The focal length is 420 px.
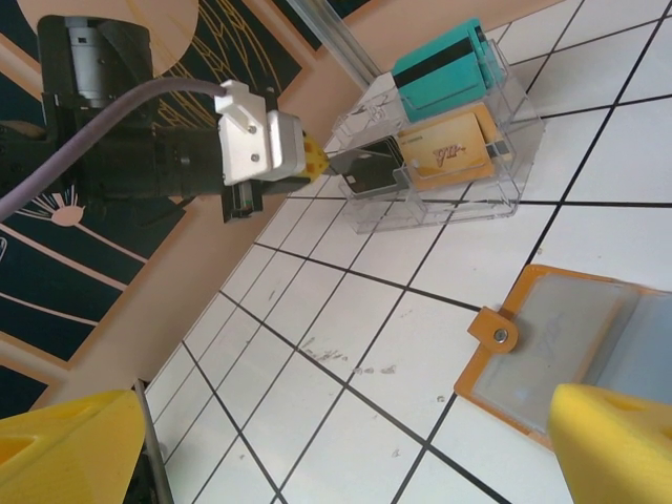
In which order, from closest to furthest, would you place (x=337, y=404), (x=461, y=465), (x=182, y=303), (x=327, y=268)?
1. (x=461, y=465)
2. (x=337, y=404)
3. (x=327, y=268)
4. (x=182, y=303)

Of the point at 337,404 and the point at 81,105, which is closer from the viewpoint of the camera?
the point at 81,105

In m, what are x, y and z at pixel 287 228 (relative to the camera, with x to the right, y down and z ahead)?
(-0.076, -0.044, 0.652)

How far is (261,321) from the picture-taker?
20.69 inches

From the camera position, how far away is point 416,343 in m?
0.325

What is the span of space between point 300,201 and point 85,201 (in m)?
0.394

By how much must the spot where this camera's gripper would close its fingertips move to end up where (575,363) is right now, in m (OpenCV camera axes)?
(0.129, 0.024, 0.131)

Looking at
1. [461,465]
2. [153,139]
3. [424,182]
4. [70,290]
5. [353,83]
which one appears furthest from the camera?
[353,83]

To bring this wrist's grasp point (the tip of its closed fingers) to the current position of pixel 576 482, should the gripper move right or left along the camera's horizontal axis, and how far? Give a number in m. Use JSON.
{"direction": "right", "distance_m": 0.046}

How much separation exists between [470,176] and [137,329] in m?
0.591

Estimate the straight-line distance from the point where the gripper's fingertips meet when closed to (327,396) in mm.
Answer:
282

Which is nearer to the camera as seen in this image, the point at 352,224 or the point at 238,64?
the point at 352,224

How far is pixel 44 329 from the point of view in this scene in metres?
0.629

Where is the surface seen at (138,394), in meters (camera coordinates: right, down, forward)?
(-0.313, 0.218, 0.652)

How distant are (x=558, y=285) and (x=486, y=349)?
0.200ft

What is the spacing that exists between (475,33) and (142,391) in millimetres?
671

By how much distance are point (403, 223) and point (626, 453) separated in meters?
0.371

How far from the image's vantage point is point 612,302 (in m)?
0.232

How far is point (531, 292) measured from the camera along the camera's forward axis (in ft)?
0.898

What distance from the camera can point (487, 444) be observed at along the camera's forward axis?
0.240 metres

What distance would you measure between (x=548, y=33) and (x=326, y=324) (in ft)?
1.337

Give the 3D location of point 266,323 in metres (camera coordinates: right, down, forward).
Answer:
(-0.086, 0.084, 0.515)

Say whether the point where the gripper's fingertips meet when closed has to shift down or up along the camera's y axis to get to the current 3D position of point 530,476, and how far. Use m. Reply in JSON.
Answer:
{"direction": "down", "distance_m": 0.081}

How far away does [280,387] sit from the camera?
41.4 centimetres

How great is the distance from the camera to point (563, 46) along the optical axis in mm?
425

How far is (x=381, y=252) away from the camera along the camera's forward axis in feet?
1.423
